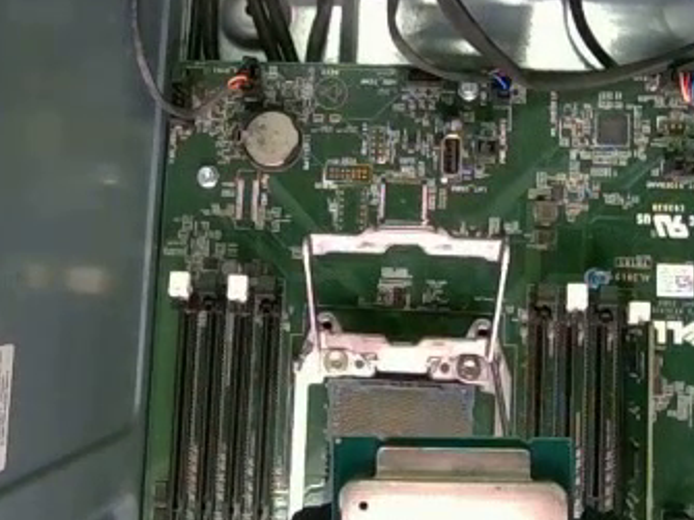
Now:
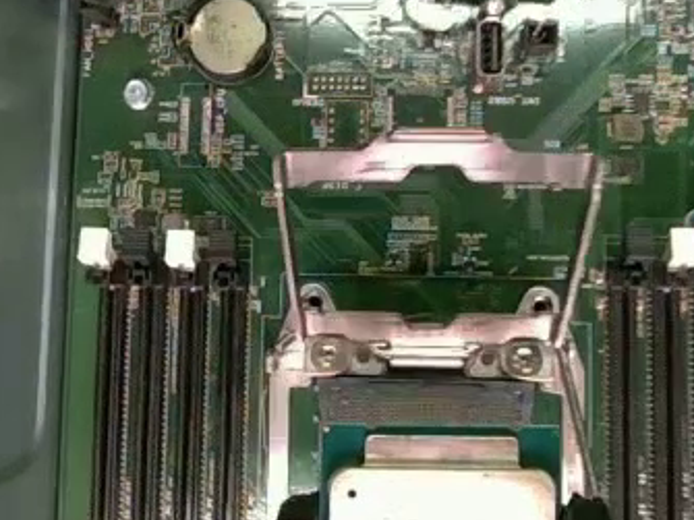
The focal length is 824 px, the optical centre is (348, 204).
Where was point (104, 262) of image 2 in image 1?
[185, 294]
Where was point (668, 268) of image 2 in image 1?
[566, 310]
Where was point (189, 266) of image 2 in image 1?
[243, 299]
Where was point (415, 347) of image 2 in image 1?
[394, 358]
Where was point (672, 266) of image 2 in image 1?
[568, 309]
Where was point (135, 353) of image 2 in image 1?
[202, 357]
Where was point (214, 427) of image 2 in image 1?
[255, 410]
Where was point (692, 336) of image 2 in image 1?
[586, 356]
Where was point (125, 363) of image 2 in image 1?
[195, 364]
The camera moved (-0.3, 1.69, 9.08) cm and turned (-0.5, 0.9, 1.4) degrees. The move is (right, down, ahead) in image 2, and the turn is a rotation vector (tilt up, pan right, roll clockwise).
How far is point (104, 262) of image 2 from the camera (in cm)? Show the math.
Same point in image 1: (185, 294)
Lens distortion: small
Without the rotation = (185, 294) rotated by (0.5, -0.9, -1.4) degrees = (174, 291)
Parallax in x = 174 - 104 = 70 px
Pixels from centre = 174 - 348 = -174 px
Depth = (focal length * move right - pixels from centre * move ahead) / parallax = (824 * (-0.3) - (-174) * 9.08) / 70 = (-247.2 - (-1579.92)) / 70 = 1332.72 / 70 = 19.0 cm
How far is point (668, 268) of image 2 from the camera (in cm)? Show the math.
Same point in image 1: (566, 310)
Lens distortion: small
Without the rotation = (566, 310) rotated by (0.5, -0.9, -1.4) degrees = (554, 297)
Parallax in x = 554 - 668 = -114 px
Pixels from centre = 554 - 348 = 206 px
Depth = (focal length * move right - pixels from centre * move ahead) / parallax = (824 * (-0.3) - 206 * 9.08) / (-114) = (-247.2 - 1870.48) / (-114) = -2117.68 / (-114) = 18.6 cm
